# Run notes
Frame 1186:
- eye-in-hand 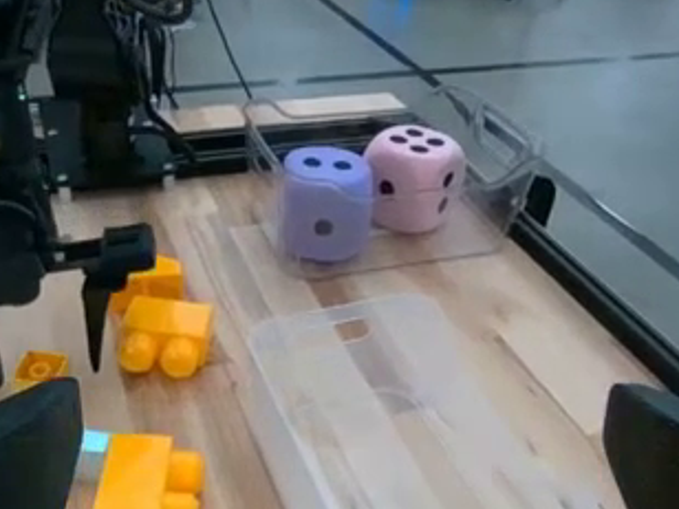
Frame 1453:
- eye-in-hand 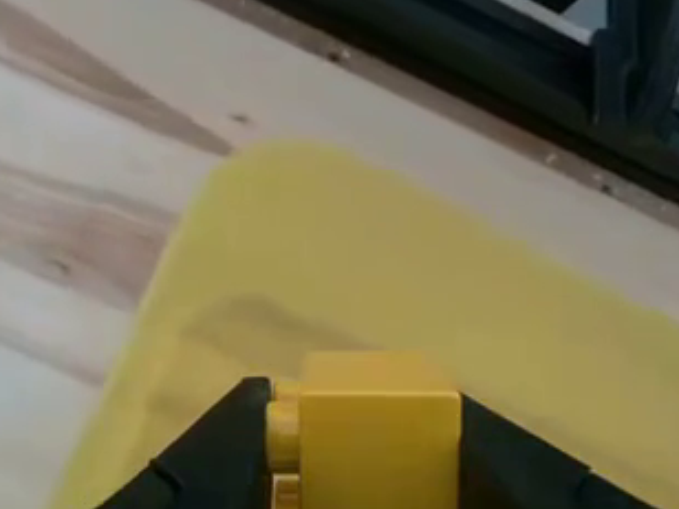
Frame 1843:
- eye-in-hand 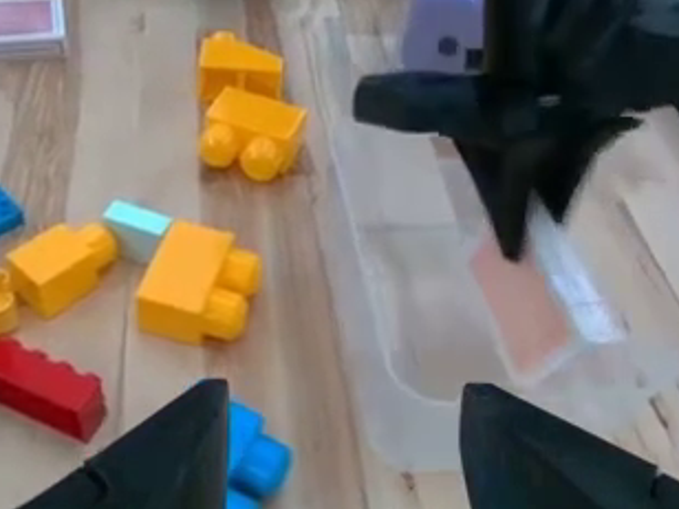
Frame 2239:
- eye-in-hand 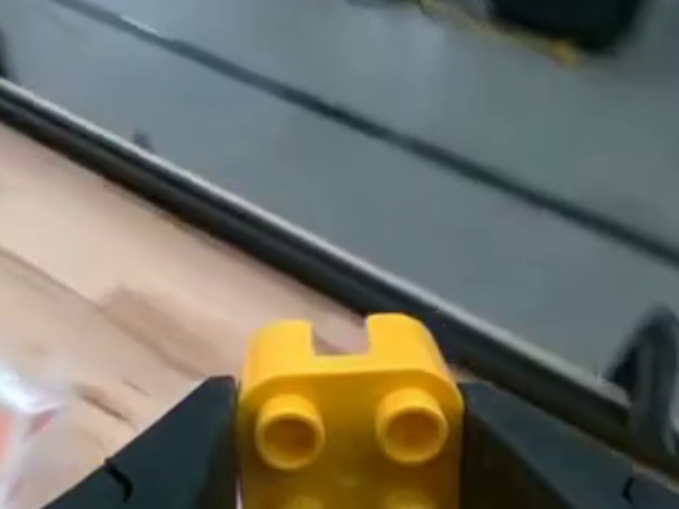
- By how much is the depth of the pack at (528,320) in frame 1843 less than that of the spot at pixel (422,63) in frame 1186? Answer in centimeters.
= 341.5
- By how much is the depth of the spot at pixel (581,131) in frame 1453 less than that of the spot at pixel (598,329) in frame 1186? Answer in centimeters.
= 42.2
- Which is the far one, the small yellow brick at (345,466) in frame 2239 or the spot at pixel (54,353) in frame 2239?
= spot at pixel (54,353) in frame 2239
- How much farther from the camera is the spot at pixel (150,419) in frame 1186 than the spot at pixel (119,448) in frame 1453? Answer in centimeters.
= 33.1
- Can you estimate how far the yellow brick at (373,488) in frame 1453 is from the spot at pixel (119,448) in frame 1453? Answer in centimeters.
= 9.1
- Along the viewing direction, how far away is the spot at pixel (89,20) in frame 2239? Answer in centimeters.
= 254.1
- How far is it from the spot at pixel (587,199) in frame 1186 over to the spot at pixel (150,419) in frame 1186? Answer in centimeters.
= 251.4
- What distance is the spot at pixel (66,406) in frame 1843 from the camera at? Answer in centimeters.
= 33.3
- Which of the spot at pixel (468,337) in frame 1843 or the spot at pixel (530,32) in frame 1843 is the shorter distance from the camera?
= spot at pixel (530,32) in frame 1843
